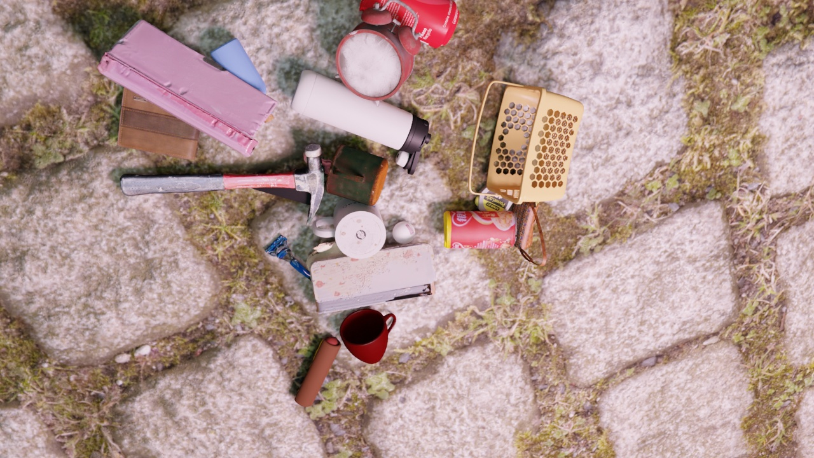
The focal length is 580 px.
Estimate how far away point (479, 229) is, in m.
1.00
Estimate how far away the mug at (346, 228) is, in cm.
98.9
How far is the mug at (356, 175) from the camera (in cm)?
94.3
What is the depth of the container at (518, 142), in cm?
95.9
